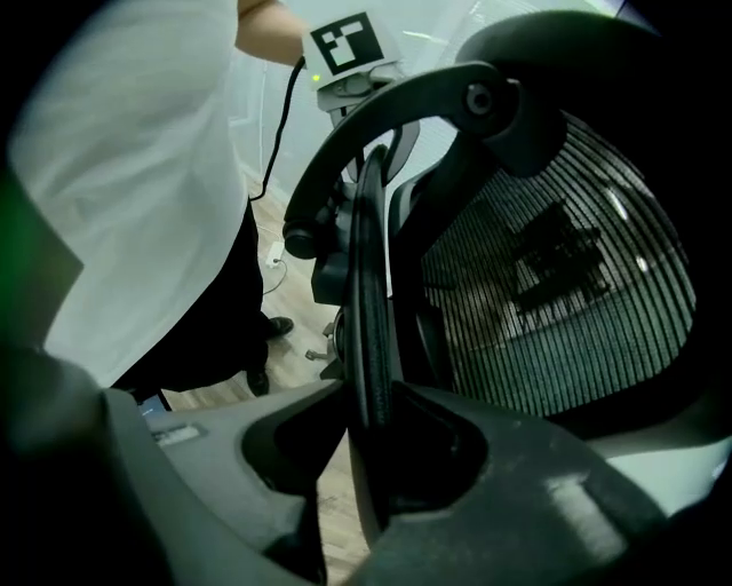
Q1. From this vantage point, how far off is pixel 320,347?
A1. 115 centimeters

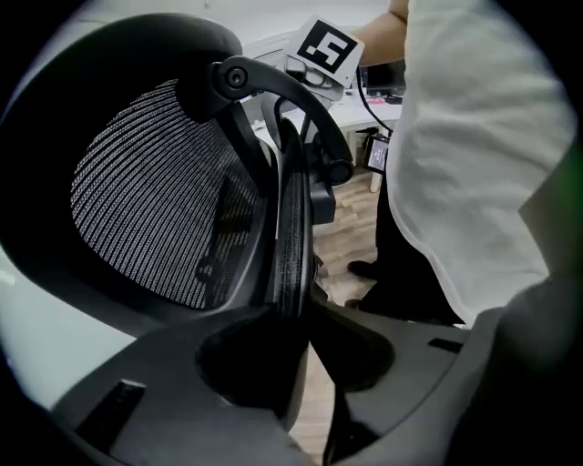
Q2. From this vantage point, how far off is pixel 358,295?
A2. 101 centimeters

